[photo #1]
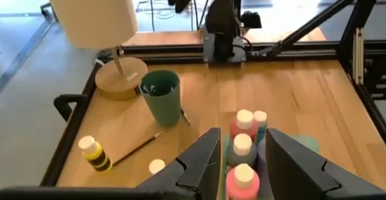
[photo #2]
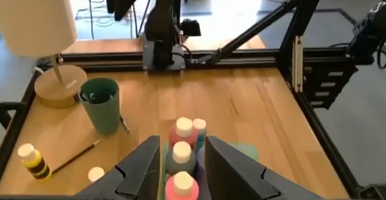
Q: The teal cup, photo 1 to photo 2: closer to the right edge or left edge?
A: left edge
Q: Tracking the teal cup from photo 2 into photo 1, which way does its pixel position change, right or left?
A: right
